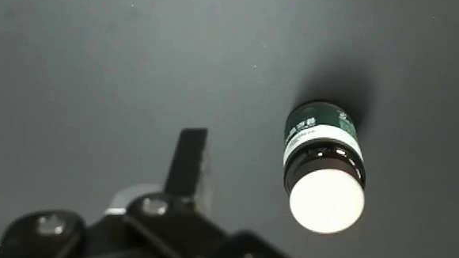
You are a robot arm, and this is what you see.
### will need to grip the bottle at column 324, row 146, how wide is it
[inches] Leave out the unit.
2.4

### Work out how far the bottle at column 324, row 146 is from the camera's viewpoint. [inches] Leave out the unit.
17.4

